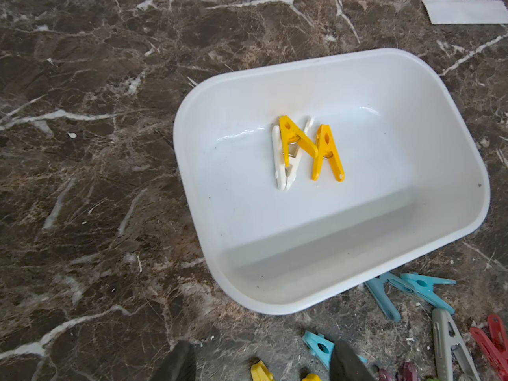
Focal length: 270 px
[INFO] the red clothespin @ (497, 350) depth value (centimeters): 24.5
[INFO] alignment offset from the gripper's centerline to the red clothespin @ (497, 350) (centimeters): 22.0 to the right, 13.4 down
